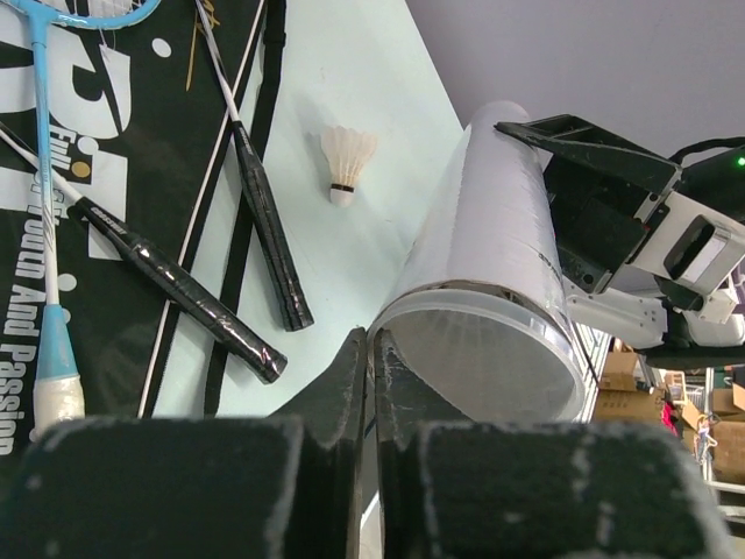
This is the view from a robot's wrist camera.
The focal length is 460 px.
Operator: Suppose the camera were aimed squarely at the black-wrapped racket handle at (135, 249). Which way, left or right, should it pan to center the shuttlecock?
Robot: Right
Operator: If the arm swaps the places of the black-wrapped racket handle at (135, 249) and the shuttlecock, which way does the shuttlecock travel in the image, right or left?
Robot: Left
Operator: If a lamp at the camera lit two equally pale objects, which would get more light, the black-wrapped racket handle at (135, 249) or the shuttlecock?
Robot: The black-wrapped racket handle
